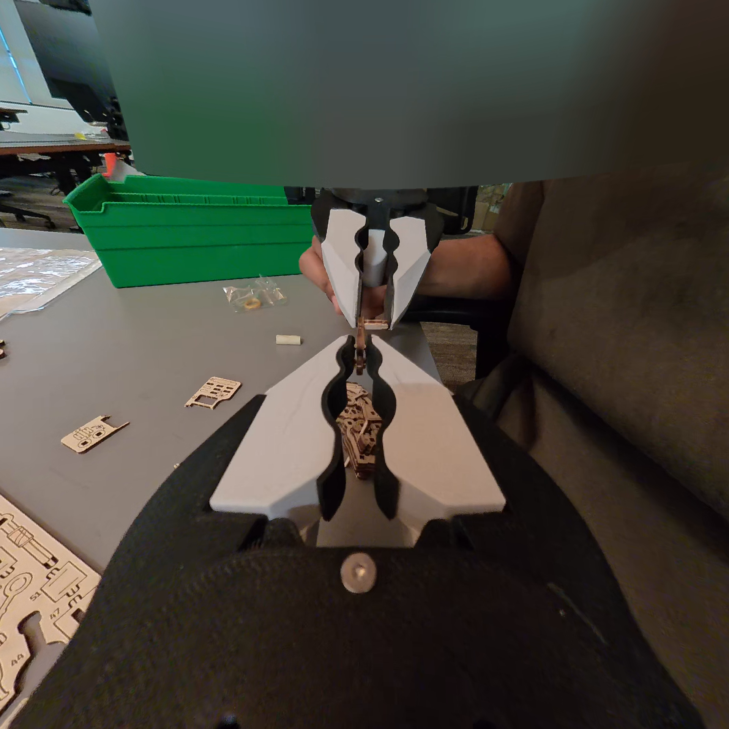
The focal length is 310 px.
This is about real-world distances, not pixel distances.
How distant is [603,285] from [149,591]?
237 mm

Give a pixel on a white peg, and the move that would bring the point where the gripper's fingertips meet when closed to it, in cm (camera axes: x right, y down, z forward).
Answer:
(289,340), offset (-8.0, -1.1, 17.1)

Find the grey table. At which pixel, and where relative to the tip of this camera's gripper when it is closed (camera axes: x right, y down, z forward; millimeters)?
[138, 355], offset (-215, 6, 139)

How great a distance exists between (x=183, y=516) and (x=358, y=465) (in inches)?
5.27

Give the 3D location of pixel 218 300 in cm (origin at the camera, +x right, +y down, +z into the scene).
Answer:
(-18.7, -8.1, 39.1)

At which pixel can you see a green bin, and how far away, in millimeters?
(197,236), 391 millimeters

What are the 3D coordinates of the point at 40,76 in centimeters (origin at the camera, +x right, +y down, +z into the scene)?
(-440.7, -391.7, 415.5)

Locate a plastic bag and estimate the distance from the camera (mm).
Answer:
(256, 295), 397 mm

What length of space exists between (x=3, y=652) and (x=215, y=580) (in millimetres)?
169

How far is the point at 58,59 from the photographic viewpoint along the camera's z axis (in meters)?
3.655

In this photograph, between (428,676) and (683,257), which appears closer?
(428,676)

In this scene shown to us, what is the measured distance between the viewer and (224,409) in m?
0.247

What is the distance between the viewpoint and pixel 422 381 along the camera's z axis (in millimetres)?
102

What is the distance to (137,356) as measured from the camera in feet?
0.950

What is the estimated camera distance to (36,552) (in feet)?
0.509

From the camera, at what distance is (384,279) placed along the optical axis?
248 mm

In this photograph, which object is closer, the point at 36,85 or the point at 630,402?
the point at 630,402

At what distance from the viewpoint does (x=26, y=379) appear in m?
0.252

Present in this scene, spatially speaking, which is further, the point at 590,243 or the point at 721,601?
the point at 590,243

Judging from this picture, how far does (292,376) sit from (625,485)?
187 mm

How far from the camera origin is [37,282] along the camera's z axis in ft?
1.253
